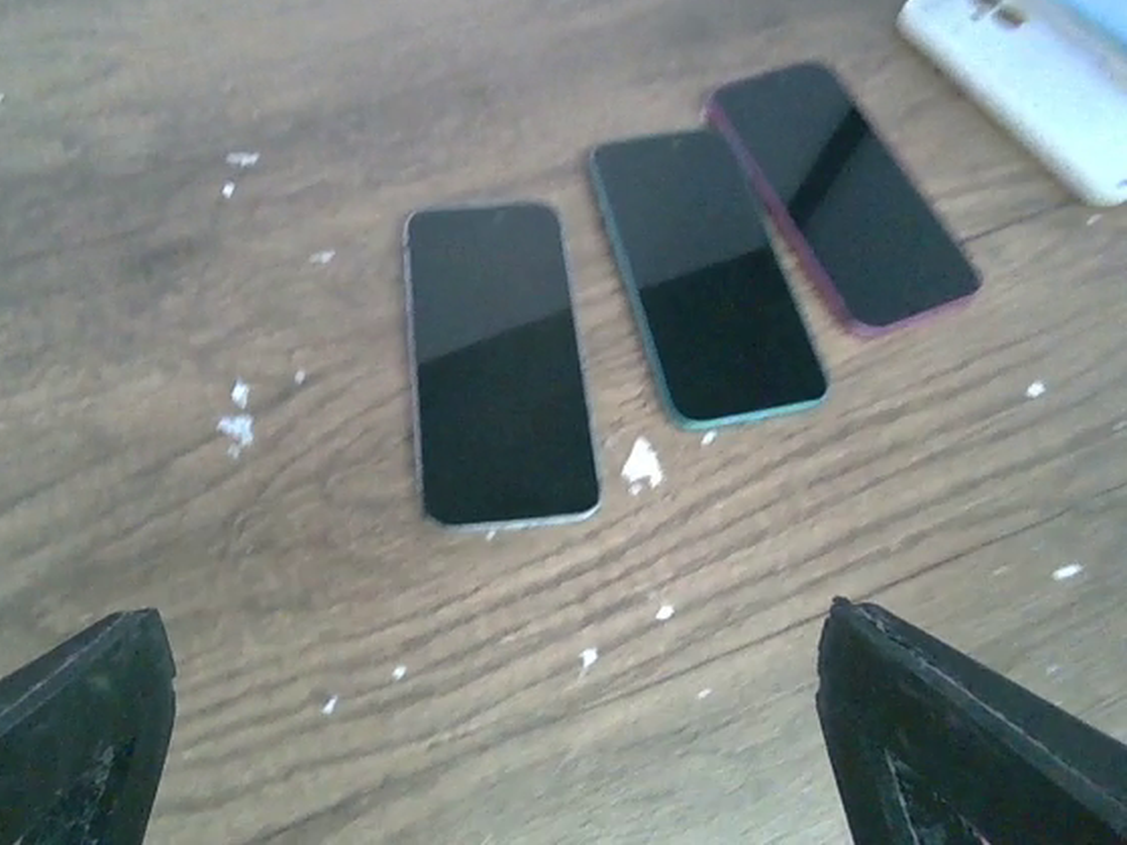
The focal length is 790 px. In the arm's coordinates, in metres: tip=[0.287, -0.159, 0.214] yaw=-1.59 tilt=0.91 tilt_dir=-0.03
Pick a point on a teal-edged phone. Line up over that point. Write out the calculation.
Teal-edged phone: at (720, 324)
Going straight down, the gripper lands at: (487, 734)
Offset right in the picture ≈ 0.100 m
Offset up in the picture ≈ 0.159 m
Picture right, in the arm's axes = (cos(yaw), sin(yaw)) = (cos(-1.59), sin(-1.59)) = (-0.019, -1.000)
Picture up, in the arm's axes = (-sin(yaw), cos(yaw)) = (1.000, -0.019)
Move = offset right * picture right + offset up * picture up = 0.100 * (-0.019, -1.000) + 0.159 * (1.000, -0.019) = (0.157, -0.103) m
Goal = tip + move = (0.287, -0.159) + (0.157, -0.103) = (0.444, -0.262) m
Length of the move = sqrt(0.157^2 + (-0.103)^2) = 0.188 m
Already lined up (within 0.02 m)? 0.188 >= 0.02, so no
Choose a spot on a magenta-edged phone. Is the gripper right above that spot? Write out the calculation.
Magenta-edged phone: at (887, 267)
Going straight down, the gripper lands at: (487, 734)
Offset right in the picture ≈ 0.180 m
Offset up in the picture ≈ 0.188 m
Picture right, in the arm's axes = (cos(yaw), sin(yaw)) = (cos(-1.59), sin(-1.59)) = (-0.019, -1.000)
Picture up, in the arm's axes = (-sin(yaw), cos(yaw)) = (1.000, -0.019)
Move = offset right * picture right + offset up * picture up = 0.180 * (-0.019, -1.000) + 0.188 * (1.000, -0.019) = (0.185, -0.184) m
Goal = tip + move = (0.287, -0.159) + (0.185, -0.184) = (0.472, -0.343) m
Length of the move = sqrt(0.185^2 + (-0.184)^2) = 0.261 m
Lined up (within 0.02 m)? 0.261 >= 0.02, so no
